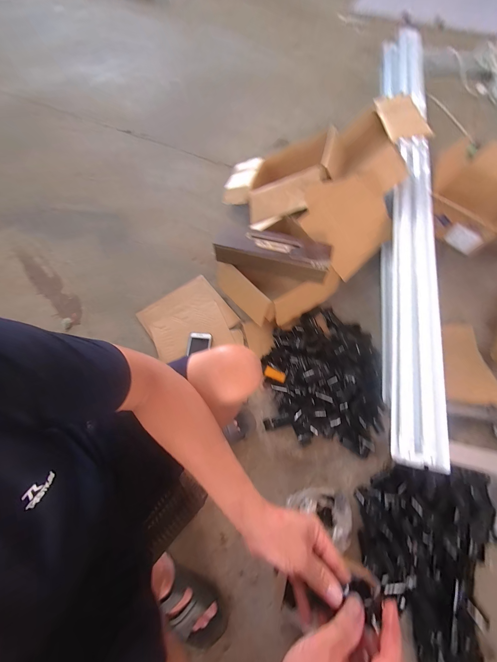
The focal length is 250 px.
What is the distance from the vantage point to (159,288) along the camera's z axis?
104.8cm

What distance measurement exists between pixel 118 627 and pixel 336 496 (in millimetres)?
532

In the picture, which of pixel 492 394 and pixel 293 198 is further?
pixel 293 198

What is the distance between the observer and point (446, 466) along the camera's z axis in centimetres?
55.8

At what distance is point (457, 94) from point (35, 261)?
247.3cm

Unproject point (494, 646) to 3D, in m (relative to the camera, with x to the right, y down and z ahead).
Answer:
(0.576, 0.738, 0.583)

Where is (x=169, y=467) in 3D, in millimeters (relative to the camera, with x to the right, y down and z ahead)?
(-163, 280, 511)

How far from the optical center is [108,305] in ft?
3.21

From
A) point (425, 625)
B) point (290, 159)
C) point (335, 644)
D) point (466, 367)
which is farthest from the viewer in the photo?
point (290, 159)

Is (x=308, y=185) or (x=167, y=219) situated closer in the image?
(x=308, y=185)

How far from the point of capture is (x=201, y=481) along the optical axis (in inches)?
14.00

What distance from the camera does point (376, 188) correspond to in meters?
0.92

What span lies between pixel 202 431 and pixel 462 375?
0.86 metres

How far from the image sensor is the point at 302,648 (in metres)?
0.27

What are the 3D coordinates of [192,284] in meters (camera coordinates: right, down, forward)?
(-0.225, -0.186, 1.006)

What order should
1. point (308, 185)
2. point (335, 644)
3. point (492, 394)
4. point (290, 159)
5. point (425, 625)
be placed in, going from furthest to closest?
point (290, 159)
point (308, 185)
point (492, 394)
point (425, 625)
point (335, 644)

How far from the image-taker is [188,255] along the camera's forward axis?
3.583ft

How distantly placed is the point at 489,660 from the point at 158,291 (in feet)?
4.54

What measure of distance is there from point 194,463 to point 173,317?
66.6cm

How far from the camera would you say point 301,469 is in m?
0.72

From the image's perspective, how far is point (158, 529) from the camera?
51.8cm

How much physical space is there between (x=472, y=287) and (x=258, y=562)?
1.28 m

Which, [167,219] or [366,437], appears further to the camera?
[167,219]
